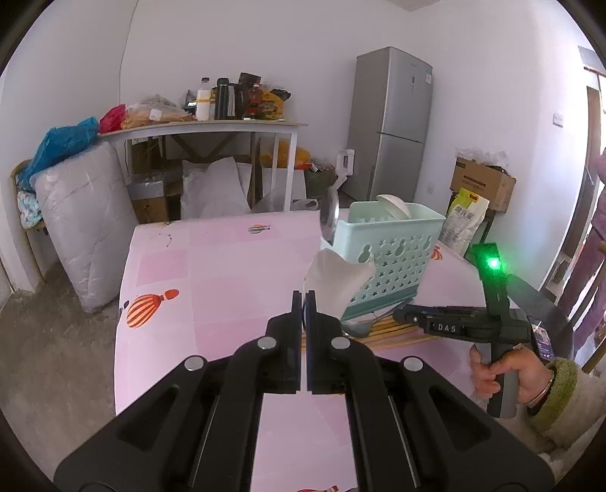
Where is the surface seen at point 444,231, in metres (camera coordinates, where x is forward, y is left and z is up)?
(1.437, -0.995, 0.068)

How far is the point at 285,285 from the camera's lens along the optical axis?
0.352 meters

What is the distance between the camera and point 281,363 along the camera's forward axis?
0.229ft

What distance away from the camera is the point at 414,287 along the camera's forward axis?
345 mm

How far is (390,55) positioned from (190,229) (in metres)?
2.152

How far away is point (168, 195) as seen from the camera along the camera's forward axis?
3.939ft

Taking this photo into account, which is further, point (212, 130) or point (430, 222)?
point (212, 130)

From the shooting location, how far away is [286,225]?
0.545m

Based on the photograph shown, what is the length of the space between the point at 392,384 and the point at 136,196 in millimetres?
1436

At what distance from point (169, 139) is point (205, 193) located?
0.882 metres

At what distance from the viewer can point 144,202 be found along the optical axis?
3.602 feet

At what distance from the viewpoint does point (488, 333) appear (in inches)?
6.13

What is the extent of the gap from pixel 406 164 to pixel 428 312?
7.167ft

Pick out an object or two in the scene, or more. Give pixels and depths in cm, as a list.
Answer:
- white spoon (394,206): 27.6 cm
- caddy (394,261): 29.0 cm

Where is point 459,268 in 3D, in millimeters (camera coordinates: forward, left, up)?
(453, -364, -64)

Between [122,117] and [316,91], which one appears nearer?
[122,117]

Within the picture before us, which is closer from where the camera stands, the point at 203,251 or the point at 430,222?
the point at 430,222

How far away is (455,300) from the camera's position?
0.348 m
